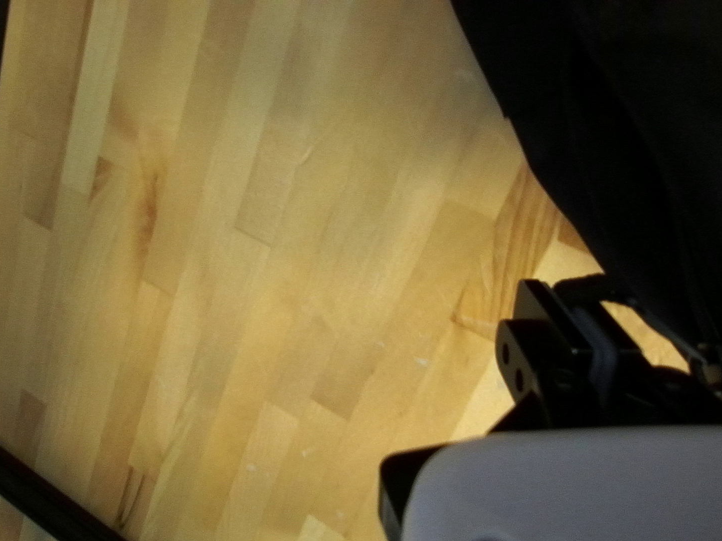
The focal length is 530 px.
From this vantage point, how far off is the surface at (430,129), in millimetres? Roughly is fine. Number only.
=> 272
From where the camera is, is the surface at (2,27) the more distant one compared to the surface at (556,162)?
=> yep
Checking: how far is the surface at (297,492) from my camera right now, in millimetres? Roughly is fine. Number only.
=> 339
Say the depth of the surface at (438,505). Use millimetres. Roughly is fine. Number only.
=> 72
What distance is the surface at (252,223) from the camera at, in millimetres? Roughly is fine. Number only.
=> 316
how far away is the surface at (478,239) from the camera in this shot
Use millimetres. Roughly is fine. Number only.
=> 273
